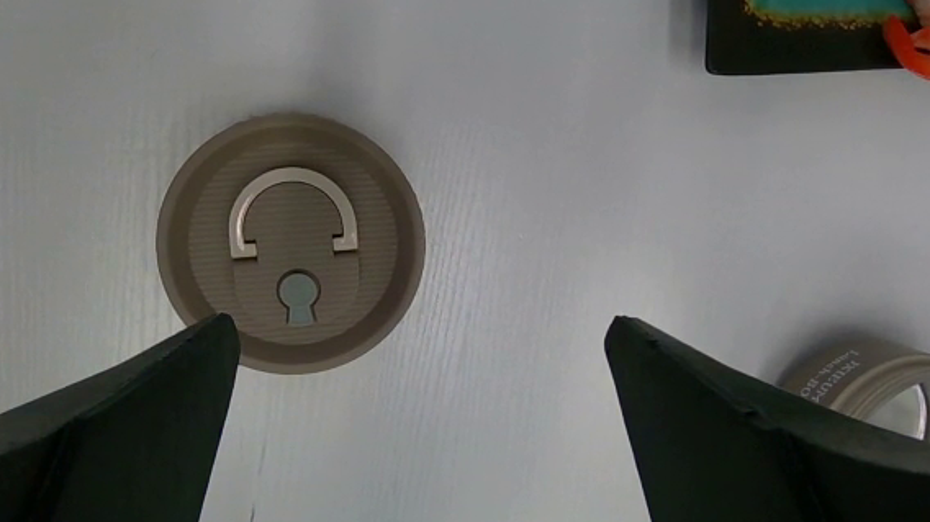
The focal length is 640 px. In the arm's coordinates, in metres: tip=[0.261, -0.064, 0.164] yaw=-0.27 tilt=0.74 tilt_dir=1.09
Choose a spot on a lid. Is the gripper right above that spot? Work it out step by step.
Lid: at (290, 243)
Where the gripper would land: (369, 248)
Error right in the image ≈ -0.035 m
Error up in the image ≈ 0.003 m
Image right, in the arm's axes = (cos(yaw), sin(yaw)) = (cos(-0.27), sin(-0.27)) = (0.964, -0.267)
Image up, in the arm's axes = (-sin(yaw), cos(yaw)) = (0.267, 0.964)
Move = error right * image right + error up * image up = -0.035 * (0.964, -0.267) + 0.003 * (0.267, 0.964) = (-0.033, 0.012) m
Goal = tip + move = (0.261, -0.064) + (-0.033, 0.012) = (0.228, -0.052) m
Distance to move = sqrt((-0.033)^2 + 0.012^2) = 0.035 m
Lined up (within 0.02 m)? 0.035 >= 0.02, so no
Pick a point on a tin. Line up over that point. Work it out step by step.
Tin: at (875, 380)
Where the gripper would land: (369, 248)
Error right in the image ≈ 0.248 m
Error up in the image ≈ -0.065 m
Image right, in the arm's axes = (cos(yaw), sin(yaw)) = (cos(-0.27), sin(-0.27)) = (0.964, -0.267)
Image up, in the arm's axes = (-sin(yaw), cos(yaw)) = (0.267, 0.964)
Move = error right * image right + error up * image up = 0.248 * (0.964, -0.267) + (-0.065) * (0.267, 0.964) = (0.222, -0.129) m
Goal = tip + move = (0.261, -0.064) + (0.222, -0.129) = (0.483, -0.193) m
Distance to move = sqrt(0.222^2 + (-0.129)^2) = 0.257 m
Lined up to begin with (within 0.02 m)? 0.257 >= 0.02, so no
